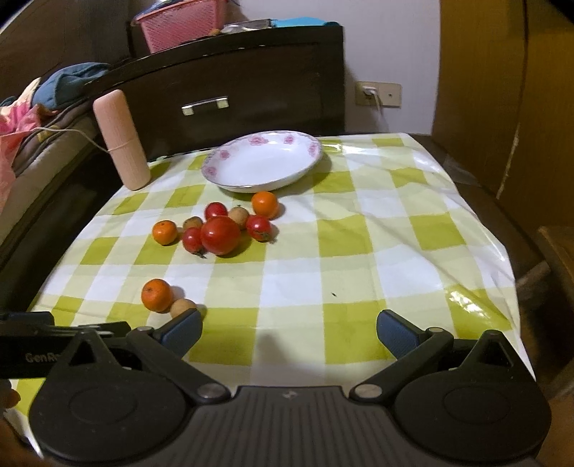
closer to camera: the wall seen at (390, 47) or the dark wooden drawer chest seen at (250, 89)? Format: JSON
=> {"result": "dark wooden drawer chest"}
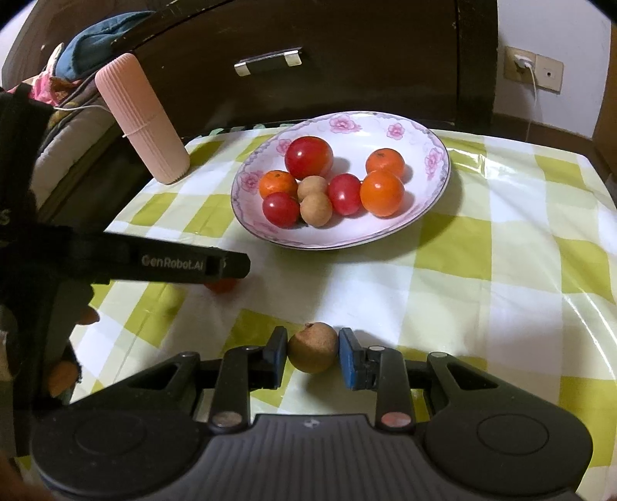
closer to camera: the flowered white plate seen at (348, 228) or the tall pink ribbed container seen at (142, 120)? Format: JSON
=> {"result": "flowered white plate"}
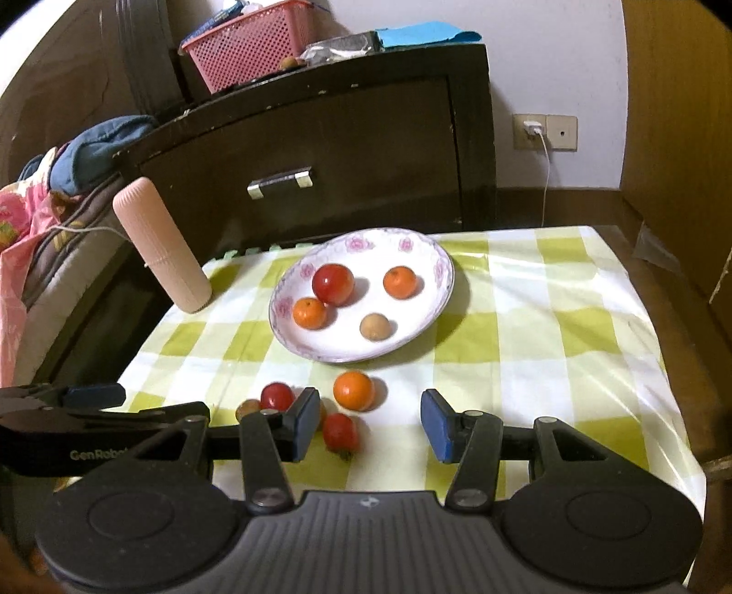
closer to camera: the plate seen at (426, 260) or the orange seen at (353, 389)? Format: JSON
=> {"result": "orange"}
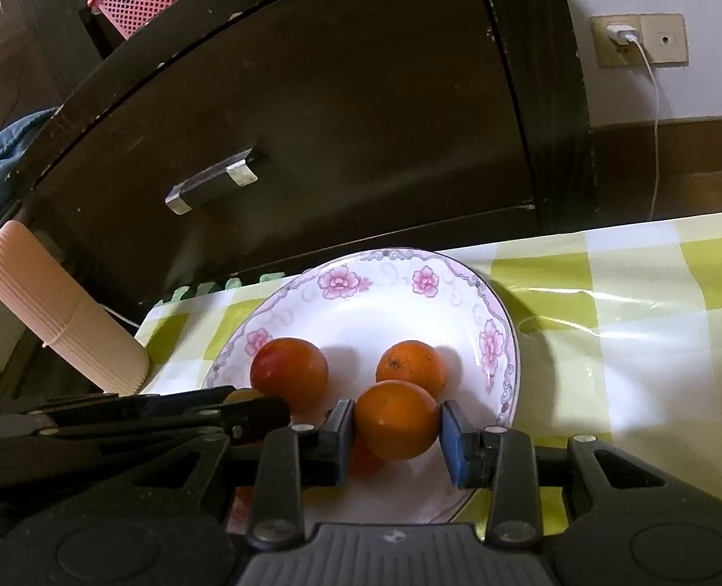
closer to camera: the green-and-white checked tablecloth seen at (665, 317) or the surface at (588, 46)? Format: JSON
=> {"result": "green-and-white checked tablecloth seen at (665, 317)"}
